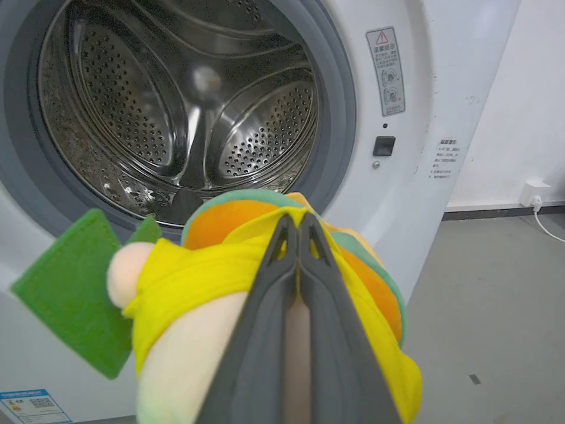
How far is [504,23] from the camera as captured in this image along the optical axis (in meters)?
0.24

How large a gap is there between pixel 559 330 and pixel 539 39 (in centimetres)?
81.8

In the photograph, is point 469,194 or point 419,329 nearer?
point 419,329

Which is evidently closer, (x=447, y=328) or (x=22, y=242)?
(x=22, y=242)

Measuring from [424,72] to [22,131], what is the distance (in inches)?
15.05

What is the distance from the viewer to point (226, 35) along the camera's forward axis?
554 mm

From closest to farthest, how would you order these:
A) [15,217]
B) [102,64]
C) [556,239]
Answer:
1. [15,217]
2. [102,64]
3. [556,239]

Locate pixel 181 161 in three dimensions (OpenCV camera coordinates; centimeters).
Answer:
(-23.5, -11.8, 67.8)

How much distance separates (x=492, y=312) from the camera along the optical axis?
2.332 ft

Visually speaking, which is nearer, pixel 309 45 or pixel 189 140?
pixel 309 45

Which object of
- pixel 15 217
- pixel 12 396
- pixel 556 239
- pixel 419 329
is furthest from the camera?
pixel 556 239

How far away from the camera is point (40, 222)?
0.29 metres

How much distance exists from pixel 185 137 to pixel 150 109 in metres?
0.09

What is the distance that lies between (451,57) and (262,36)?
1.369ft

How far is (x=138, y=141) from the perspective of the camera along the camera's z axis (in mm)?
651

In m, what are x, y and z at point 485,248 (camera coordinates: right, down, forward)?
(0.697, 0.129, 0.935)

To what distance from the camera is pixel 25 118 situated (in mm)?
279

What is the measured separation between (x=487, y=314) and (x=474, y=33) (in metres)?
0.73

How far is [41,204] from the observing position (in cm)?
28.5

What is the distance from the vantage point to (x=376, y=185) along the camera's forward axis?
1.094 ft

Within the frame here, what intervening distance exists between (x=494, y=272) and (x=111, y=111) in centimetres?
111.5

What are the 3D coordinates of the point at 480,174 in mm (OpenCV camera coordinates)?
(711, -136, 973)

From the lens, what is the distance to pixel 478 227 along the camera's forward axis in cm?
104.3
